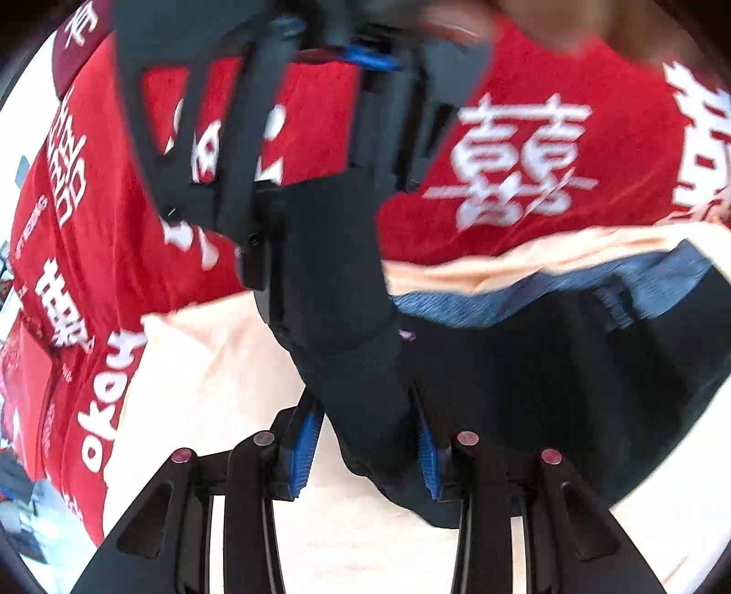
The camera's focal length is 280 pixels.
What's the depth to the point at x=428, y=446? 80 mm
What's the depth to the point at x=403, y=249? 337 mm
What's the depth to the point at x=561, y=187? 258 mm
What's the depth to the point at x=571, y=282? 221 mm
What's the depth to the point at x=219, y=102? 224 mm
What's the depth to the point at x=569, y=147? 223 mm
